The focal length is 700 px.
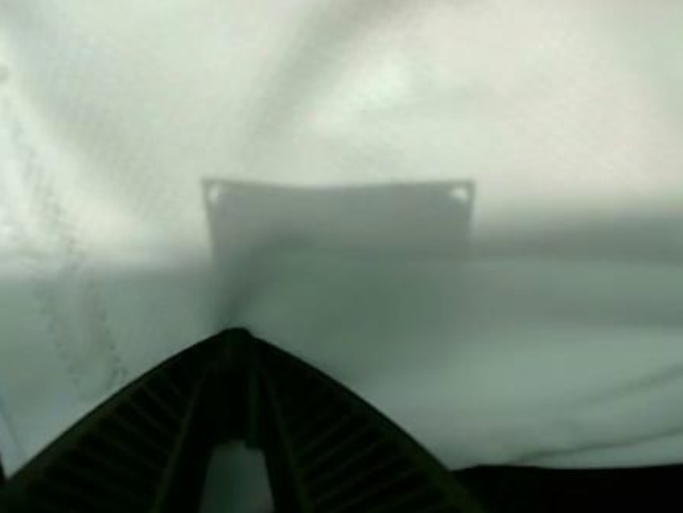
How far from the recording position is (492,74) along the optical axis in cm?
11.5

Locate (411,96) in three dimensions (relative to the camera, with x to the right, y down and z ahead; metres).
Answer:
(0.011, -0.026, 0.115)

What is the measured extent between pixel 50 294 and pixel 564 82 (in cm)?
9.3

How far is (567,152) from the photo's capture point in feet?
0.393

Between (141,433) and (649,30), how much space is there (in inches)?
4.12

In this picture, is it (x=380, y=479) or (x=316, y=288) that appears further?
(x=316, y=288)

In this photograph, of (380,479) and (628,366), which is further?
(628,366)

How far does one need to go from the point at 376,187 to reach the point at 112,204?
1.76 inches

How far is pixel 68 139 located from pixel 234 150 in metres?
0.027

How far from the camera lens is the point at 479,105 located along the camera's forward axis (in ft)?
0.381

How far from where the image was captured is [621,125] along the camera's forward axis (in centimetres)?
11.9

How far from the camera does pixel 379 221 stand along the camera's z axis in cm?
12.1

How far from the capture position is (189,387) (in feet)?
0.360

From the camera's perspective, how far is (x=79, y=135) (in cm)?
11.3

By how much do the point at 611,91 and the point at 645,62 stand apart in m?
0.011

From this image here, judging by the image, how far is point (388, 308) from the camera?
128mm

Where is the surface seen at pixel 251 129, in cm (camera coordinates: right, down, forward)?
(-1.5, -2.1, 11.4)

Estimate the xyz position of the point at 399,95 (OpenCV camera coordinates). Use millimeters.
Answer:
(9, -26, 115)

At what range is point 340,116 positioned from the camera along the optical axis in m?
0.115

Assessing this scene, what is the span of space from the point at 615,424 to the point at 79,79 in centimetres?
11.3
